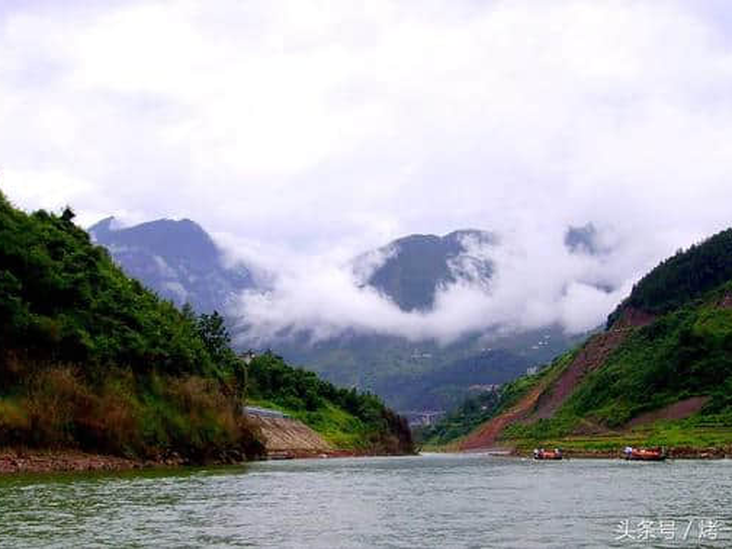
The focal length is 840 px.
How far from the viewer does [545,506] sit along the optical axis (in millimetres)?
41509

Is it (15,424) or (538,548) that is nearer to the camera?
(538,548)

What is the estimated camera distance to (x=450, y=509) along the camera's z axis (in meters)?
40.8

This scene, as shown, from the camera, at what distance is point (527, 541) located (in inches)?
1121

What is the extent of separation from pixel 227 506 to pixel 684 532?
21.2m

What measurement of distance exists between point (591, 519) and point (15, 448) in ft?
158

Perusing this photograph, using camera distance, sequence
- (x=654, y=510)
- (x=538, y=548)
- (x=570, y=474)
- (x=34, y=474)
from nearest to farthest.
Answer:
(x=538, y=548) < (x=654, y=510) < (x=34, y=474) < (x=570, y=474)

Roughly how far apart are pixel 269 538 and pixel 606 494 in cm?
2601

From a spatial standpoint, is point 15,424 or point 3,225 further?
point 3,225

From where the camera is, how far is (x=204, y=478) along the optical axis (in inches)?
2518

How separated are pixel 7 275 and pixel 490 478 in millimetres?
44754

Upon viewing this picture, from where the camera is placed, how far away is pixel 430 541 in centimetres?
2903

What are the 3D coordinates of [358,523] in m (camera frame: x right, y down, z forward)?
(-0.34, 10.22, 34.64)

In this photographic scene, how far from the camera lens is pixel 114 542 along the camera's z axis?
27634 mm

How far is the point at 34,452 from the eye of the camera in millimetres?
66538

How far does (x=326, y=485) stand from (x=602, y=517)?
90.2 feet

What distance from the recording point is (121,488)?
49574 mm

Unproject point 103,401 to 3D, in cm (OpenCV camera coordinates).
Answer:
(-2404, 1166, 7641)

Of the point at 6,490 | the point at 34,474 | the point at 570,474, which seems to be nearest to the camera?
the point at 6,490

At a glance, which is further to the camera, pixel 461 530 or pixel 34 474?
pixel 34 474

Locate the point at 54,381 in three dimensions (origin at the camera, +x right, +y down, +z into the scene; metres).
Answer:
(-26.93, 9.23, 71.84)

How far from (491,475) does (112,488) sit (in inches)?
1489

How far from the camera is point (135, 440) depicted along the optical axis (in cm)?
7876
